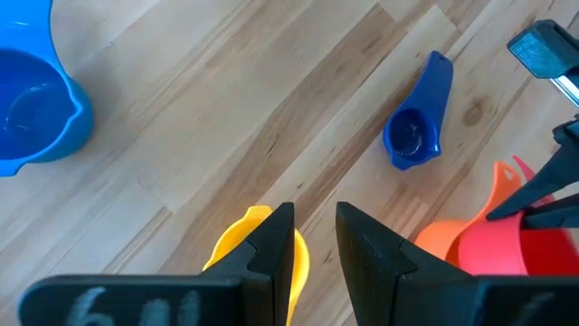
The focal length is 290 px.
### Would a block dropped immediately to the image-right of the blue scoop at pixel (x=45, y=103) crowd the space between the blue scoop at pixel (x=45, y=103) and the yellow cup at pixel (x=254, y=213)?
Yes.

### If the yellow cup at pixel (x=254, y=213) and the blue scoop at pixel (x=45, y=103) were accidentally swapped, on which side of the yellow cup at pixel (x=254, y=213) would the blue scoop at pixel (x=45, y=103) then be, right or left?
Right.

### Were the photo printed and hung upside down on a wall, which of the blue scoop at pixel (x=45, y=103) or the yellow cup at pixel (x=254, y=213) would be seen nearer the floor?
The blue scoop.

